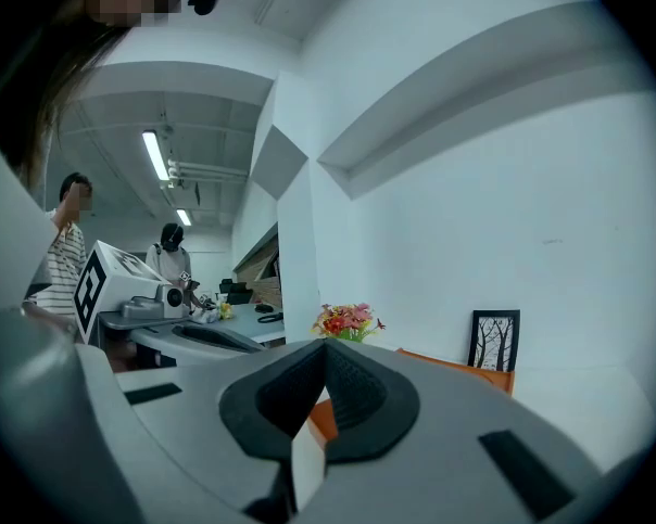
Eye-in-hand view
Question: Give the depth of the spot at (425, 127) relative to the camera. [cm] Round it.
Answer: 38

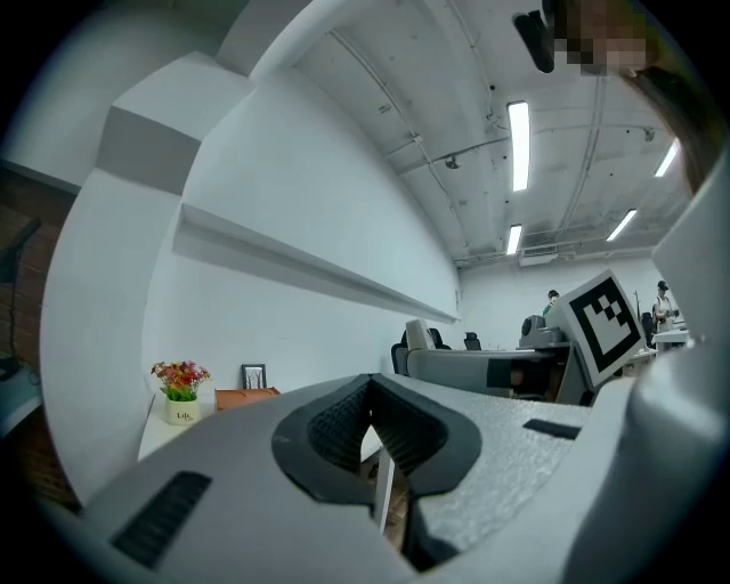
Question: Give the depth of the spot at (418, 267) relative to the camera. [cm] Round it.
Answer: 208

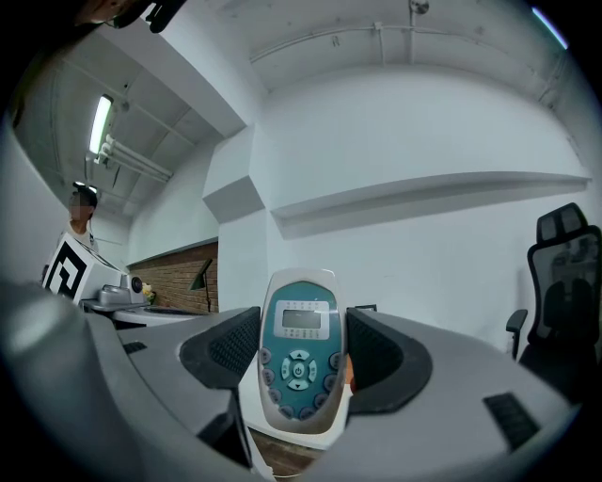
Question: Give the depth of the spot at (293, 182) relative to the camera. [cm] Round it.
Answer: 79

